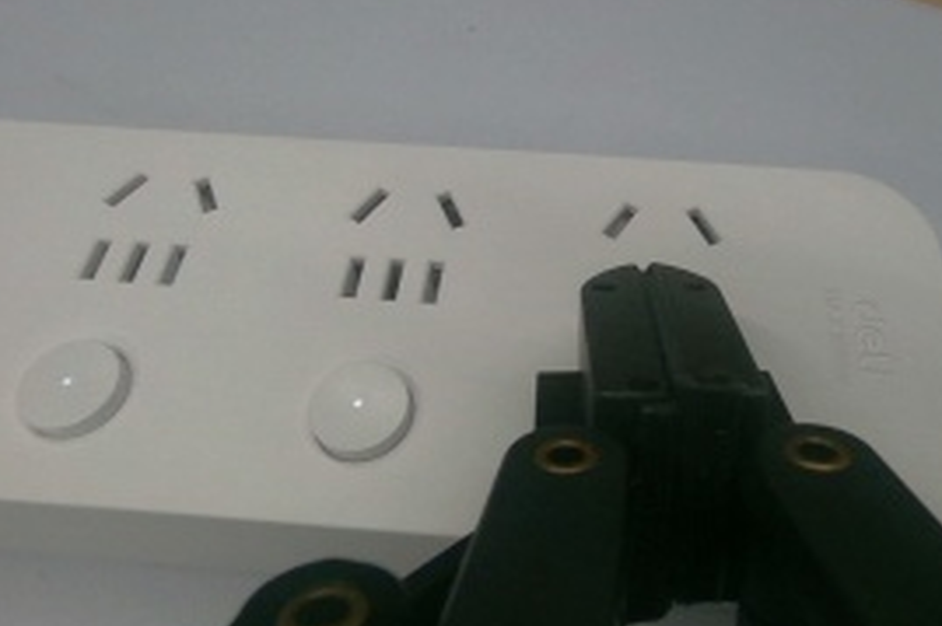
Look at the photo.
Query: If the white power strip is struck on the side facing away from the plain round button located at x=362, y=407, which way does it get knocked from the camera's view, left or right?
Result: Right.
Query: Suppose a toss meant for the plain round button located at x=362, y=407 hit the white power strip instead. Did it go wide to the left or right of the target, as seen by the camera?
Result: Left.
